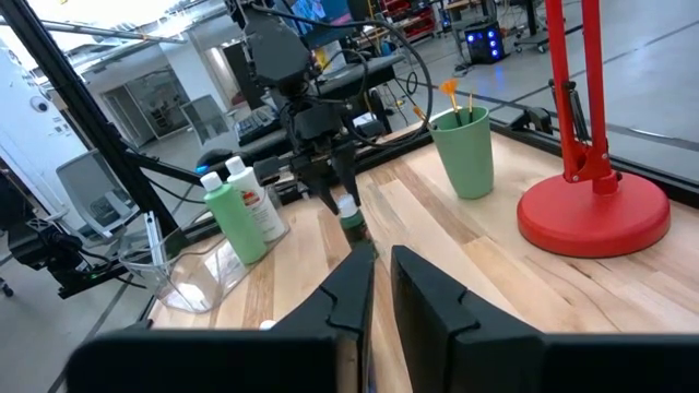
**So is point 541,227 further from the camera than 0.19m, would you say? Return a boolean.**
True

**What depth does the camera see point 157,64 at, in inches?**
183.2

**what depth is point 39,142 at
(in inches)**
126.0

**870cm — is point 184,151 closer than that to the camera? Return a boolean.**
True

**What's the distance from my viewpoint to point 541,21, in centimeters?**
469.4

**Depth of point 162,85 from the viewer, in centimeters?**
474.8

